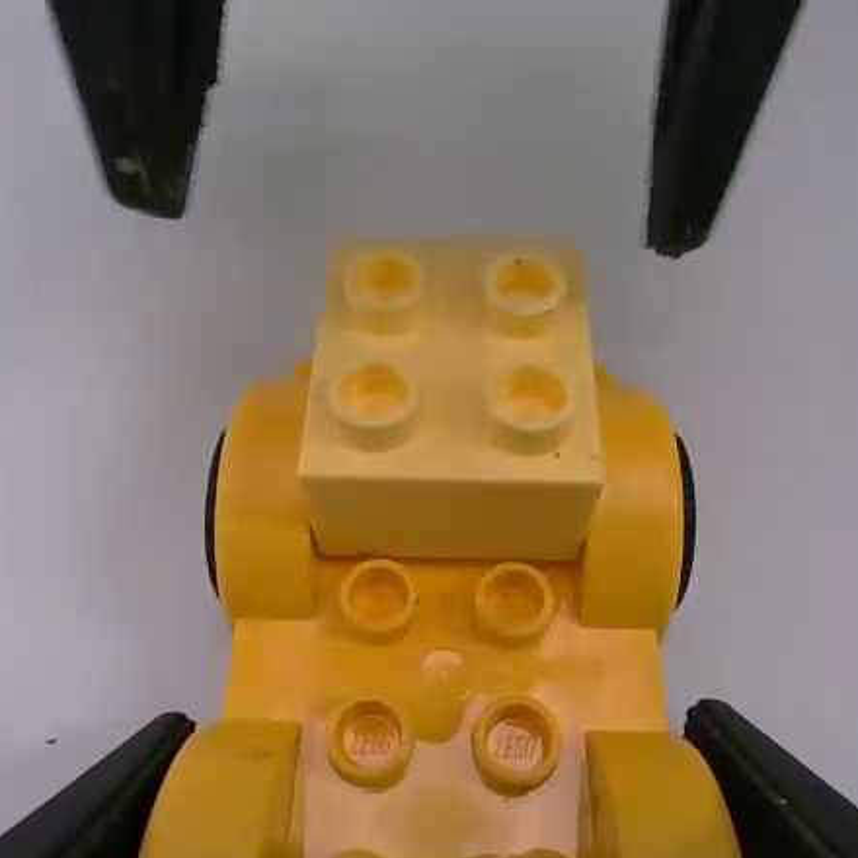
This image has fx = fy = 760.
Is the gap between the fingertips and the round bumps at (517, 745) smaller than 1.2 inches? Return a boolean.
True

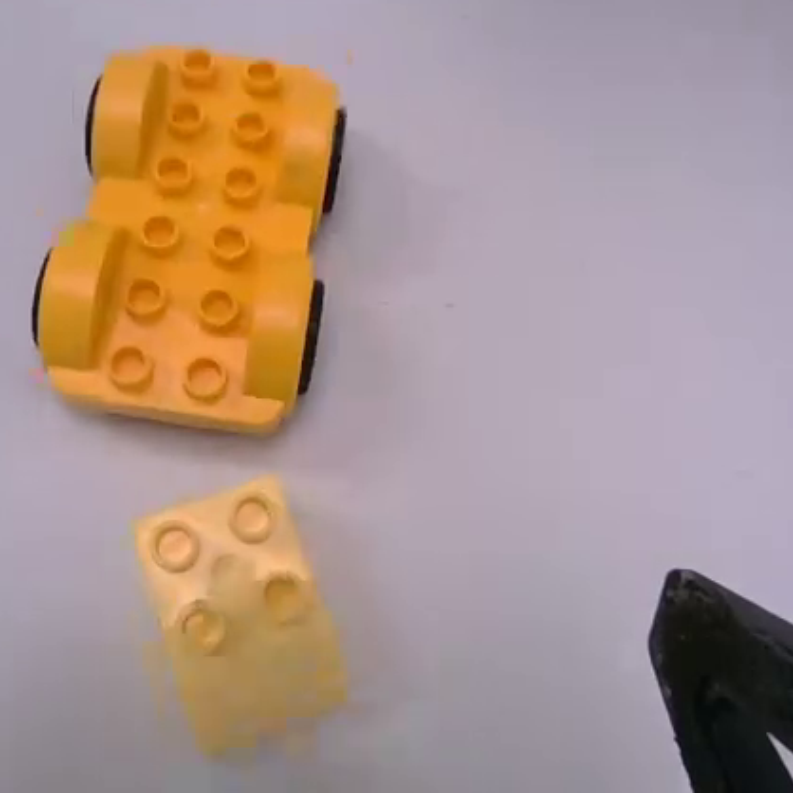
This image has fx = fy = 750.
Is the gap between the fingertips and the pale block smaller than 0.9 inches? Return a boolean.
False

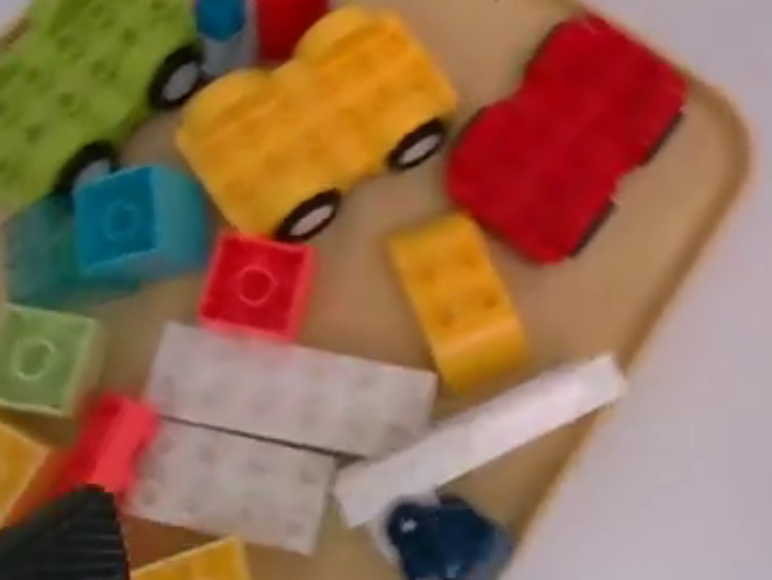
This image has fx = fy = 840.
Is the gap between the fingertips and the slim white bar smaller than 8.7 inches? Return a boolean.
True

